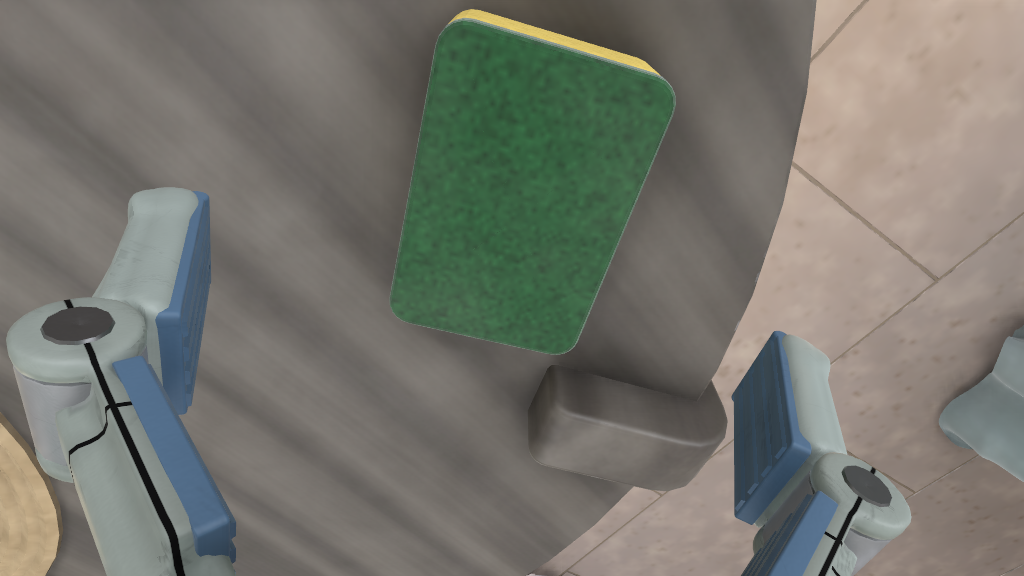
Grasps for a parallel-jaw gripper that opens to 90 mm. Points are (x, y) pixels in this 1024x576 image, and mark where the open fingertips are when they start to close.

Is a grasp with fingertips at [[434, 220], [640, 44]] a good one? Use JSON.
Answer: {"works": false, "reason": "finger_hits_object"}

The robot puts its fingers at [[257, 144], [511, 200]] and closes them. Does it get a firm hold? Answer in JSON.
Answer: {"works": false, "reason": "finger_hits_object"}

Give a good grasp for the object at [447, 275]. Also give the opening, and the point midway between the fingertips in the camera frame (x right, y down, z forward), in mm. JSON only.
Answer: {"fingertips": [[385, 151], [640, 217]], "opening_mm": 87, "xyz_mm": [2, -34, 181]}

